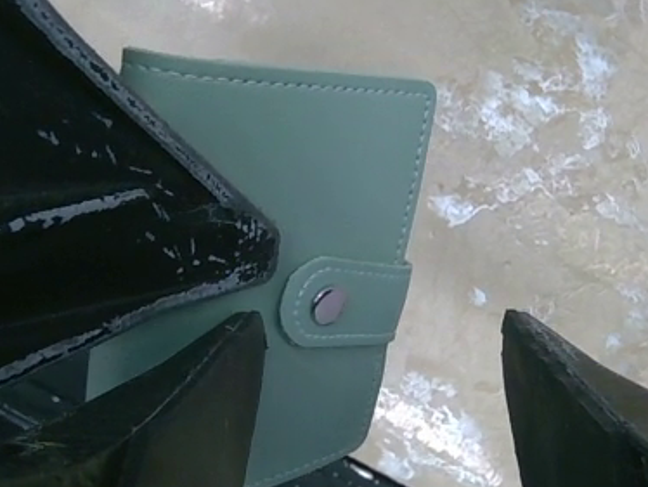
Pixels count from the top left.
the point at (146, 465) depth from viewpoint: 8.2 centimeters
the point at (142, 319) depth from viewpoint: 12.5 centimeters
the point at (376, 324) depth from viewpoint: 17.2 centimeters
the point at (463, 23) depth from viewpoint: 33.4 centimeters
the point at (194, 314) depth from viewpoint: 14.4 centimeters
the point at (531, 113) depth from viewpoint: 33.8 centimeters
